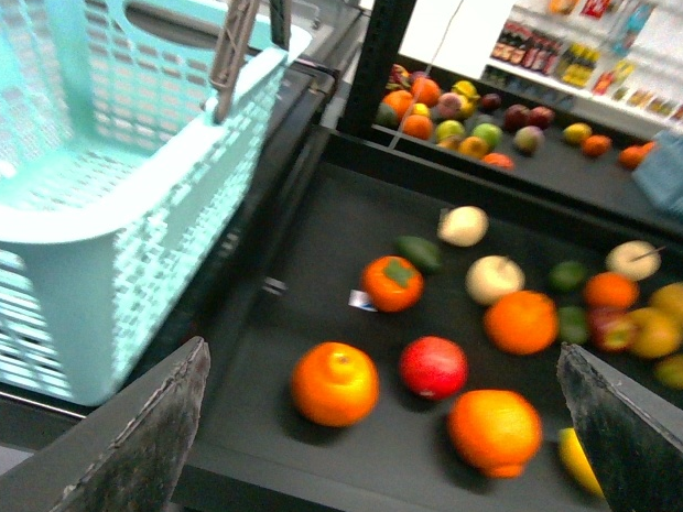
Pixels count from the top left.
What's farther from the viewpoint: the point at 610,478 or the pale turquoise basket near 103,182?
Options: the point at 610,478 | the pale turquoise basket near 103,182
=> the pale turquoise basket near 103,182
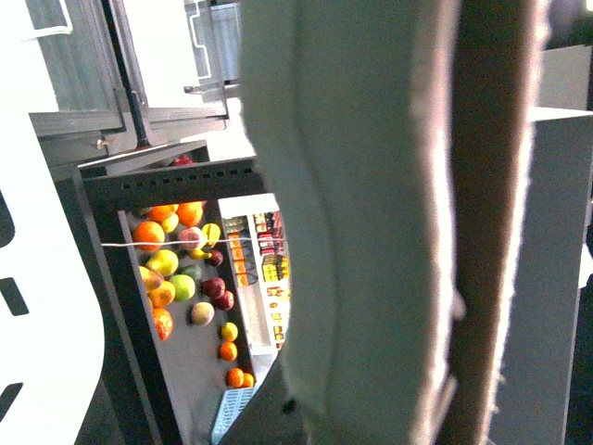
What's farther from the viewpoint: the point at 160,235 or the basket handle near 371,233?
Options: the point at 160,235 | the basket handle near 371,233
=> the point at 160,235
